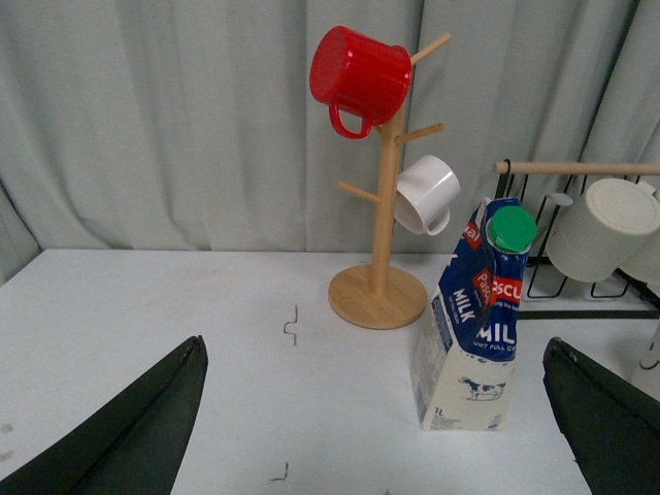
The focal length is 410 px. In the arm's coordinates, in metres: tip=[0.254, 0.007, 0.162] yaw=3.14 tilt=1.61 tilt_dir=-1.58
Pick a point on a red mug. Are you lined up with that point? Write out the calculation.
Red mug: at (359, 69)
Spot straight below the gripper: below the picture
Gap right in the picture ≈ 0.017 m
Gap up in the picture ≈ 0.291 m
Picture right, in the arm's axes = (cos(yaw), sin(yaw)) = (cos(3.14), sin(3.14)) = (-1.000, 0.002)
Picture up, in the arm's axes = (-sin(yaw), cos(yaw)) = (-0.002, -1.000)
Move = gap right · picture right + gap up · picture up = 0.017 · (-1.000, 0.002) + 0.291 · (-0.002, -1.000) = (-0.018, -0.291) m
Goal = tip + move = (0.254, 0.007) + (-0.018, -0.291) = (0.236, -0.284) m
Length of the move = √((-0.018)² + (-0.291)²) = 0.292 m
Lined up (within 0.02 m)? 0.292 ≥ 0.02, so no
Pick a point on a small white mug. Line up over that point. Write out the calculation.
Small white mug: at (426, 193)
Spot straight below the gripper: below the picture
Gap right in the picture ≈ 0.103 m
Gap up in the picture ≈ 0.354 m
Picture right, in the arm's axes = (cos(yaw), sin(yaw)) = (cos(3.14), sin(3.14)) = (-1.000, 0.002)
Picture up, in the arm's axes = (-sin(yaw), cos(yaw)) = (-0.002, -1.000)
Move = gap right · picture right + gap up · picture up = 0.103 · (-1.000, 0.002) + 0.354 · (-0.002, -1.000) = (-0.104, -0.354) m
Goal = tip + move = (0.254, 0.007) + (-0.104, -0.354) = (0.150, -0.347) m
Length of the move = √((-0.104)² + (-0.354)²) = 0.369 m
Lined up to begin with (within 0.02 m)? 0.369 ≥ 0.02, so no
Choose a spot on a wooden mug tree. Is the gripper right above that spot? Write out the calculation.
Wooden mug tree: at (384, 206)
Spot straight below the gripper: below the picture
Gap right in the picture ≈ 0.057 m
Gap up in the picture ≈ 0.345 m
Picture right, in the arm's axes = (cos(yaw), sin(yaw)) = (cos(3.14), sin(3.14)) = (-1.000, 0.002)
Picture up, in the arm's axes = (-sin(yaw), cos(yaw)) = (-0.002, -1.000)
Move = gap right · picture right + gap up · picture up = 0.057 · (-1.000, 0.002) + 0.345 · (-0.002, -1.000) = (-0.058, -0.345) m
Goal = tip + move = (0.254, 0.007) + (-0.058, -0.345) = (0.196, -0.338) m
Length of the move = √((-0.058)² + (-0.345)²) = 0.350 m
Lined up (within 0.02 m)? 0.350 ≥ 0.02, so no
